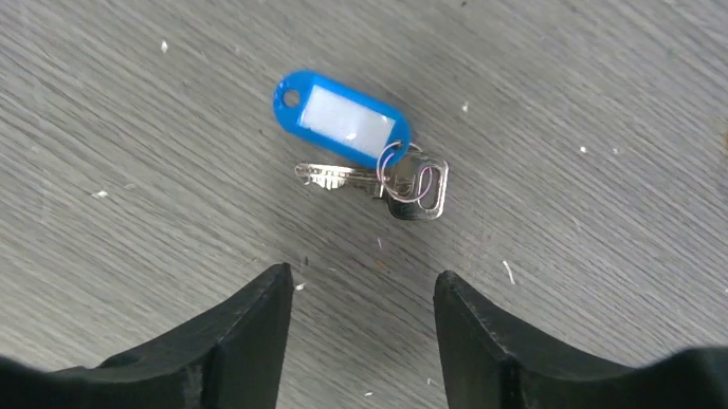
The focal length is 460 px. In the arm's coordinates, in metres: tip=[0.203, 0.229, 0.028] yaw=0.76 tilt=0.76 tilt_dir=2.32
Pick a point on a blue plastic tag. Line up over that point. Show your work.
Blue plastic tag: pixel (333, 115)
Where the gripper would land: (361, 268)
Error right in the image ≈ -0.009 m
Error up in the image ≈ 0.054 m
Image right, in the arm's axes = (cos(yaw), sin(yaw)) = (cos(0.76), sin(0.76)) = (0.725, 0.689)
Image up, in the arm's axes = (-sin(yaw), cos(yaw)) = (-0.689, 0.725)
Move = error right × image right + error up × image up = -0.009 × (0.725, 0.689) + 0.054 × (-0.689, 0.725) = (-0.044, 0.033) m
Target = tip + move = (0.203, 0.229) + (-0.044, 0.033) = (0.159, 0.262) m
Length of the move = √((-0.044)² + 0.033²) = 0.055 m
Lined up before moving (within 0.02 m)? 0.055 ≥ 0.02, so no
